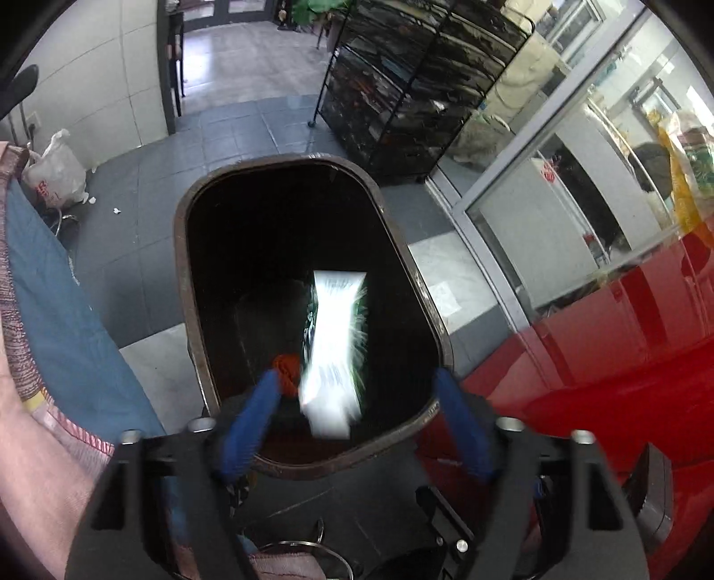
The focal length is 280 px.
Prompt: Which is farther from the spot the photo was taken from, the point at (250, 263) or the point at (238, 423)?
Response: the point at (250, 263)

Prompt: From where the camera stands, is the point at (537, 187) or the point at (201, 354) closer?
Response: the point at (201, 354)

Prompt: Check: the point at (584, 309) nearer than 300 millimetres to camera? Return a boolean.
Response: false

